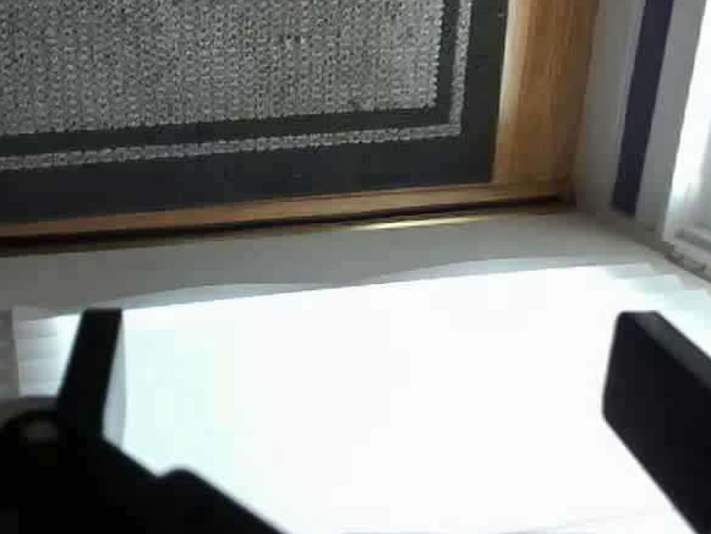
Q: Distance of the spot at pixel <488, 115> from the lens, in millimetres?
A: 968
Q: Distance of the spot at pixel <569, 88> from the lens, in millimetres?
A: 996
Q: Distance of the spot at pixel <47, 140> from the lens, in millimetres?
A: 803
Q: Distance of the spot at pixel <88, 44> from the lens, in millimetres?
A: 786
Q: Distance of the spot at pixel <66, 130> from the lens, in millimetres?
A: 807
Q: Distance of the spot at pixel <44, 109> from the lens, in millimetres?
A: 792
